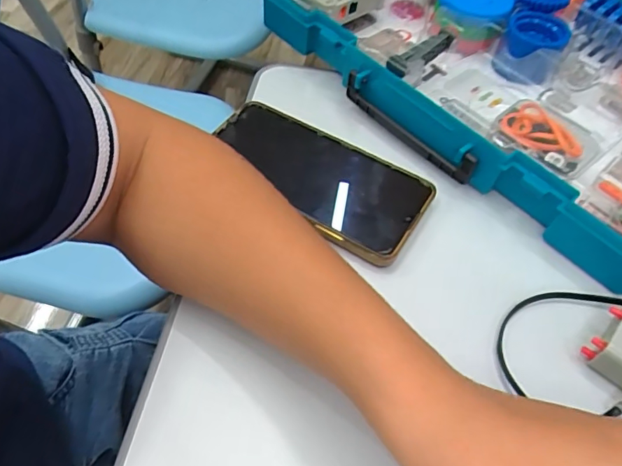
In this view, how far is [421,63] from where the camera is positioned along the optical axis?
14.05 inches

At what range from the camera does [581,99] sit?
1.195ft

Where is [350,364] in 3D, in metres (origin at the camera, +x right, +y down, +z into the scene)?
(0.016, 0.052, 0.190)

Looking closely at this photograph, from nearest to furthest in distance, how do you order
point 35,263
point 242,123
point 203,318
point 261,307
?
1. point 261,307
2. point 203,318
3. point 242,123
4. point 35,263

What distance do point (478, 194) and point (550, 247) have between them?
2.28 inches

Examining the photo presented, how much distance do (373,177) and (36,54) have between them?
0.690ft

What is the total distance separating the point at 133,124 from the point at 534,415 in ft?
0.795

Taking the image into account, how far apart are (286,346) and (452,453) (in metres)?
0.091

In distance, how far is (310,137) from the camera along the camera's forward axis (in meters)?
0.353

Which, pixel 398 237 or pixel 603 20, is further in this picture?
pixel 603 20

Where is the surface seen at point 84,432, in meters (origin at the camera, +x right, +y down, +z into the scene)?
(-0.180, 0.158, 0.375)

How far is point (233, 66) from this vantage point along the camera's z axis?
1303 mm

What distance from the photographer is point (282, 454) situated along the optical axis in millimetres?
243

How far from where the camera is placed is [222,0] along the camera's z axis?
0.948m

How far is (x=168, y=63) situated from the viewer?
139.6cm

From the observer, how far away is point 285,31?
40.7cm

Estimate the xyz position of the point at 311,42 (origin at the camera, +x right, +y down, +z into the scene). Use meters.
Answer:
(0.000, -0.154, 0.383)

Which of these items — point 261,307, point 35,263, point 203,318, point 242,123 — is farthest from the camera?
point 35,263

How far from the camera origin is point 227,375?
263 mm

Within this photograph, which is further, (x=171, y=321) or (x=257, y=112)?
(x=257, y=112)

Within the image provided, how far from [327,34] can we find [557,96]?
19.1 cm

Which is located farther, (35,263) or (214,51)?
(214,51)

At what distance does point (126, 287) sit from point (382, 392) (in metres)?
0.462
